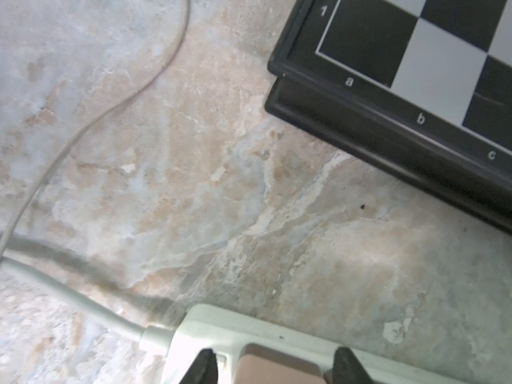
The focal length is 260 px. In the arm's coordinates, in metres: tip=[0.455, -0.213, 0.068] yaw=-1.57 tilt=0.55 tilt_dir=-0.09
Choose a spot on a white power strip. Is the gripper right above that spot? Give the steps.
White power strip: pixel (221, 330)
Spot straight below the gripper: (268, 319)
Offset right in the picture: about -0.024 m
Offset up in the picture: about 0.001 m
Picture right, in the arm's axes = (cos(yaw), sin(yaw)) = (cos(-1.57), sin(-1.57)) = (0.001, -1.000)
Picture up, in the arm's axes = (-sin(yaw), cos(yaw)) = (1.000, 0.001)
Move = offset right * picture right + offset up * picture up = -0.024 * (0.001, -1.000) + 0.001 * (1.000, 0.001) = (0.001, 0.024) m
Goal = tip + move = (0.455, -0.213) + (0.001, 0.024) = (0.456, -0.189) m
Length of the move = sqrt(0.001^2 + 0.024^2) = 0.024 m
Lined up (within 0.02 m)? 0.024 >= 0.02, so no
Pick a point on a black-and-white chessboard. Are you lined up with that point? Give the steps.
Black-and-white chessboard: pixel (509, 67)
Spot straight below the gripper: (268, 319)
Offset right in the picture: about 0.118 m
Offset up in the picture: about 0.121 m
Picture right, in the arm's axes = (cos(yaw), sin(yaw)) = (cos(-1.57), sin(-1.57)) = (0.001, -1.000)
Picture up, in the arm's axes = (-sin(yaw), cos(yaw)) = (1.000, 0.001)
Move = offset right * picture right + offset up * picture up = 0.118 * (0.001, -1.000) + 0.121 * (1.000, 0.001) = (0.121, -0.118) m
Goal = tip + move = (0.455, -0.213) + (0.121, -0.118) = (0.576, -0.331) m
Length of the move = sqrt(0.121^2 + (-0.118)^2) = 0.169 m
Lined up (within 0.02 m)? 0.169 >= 0.02, so no
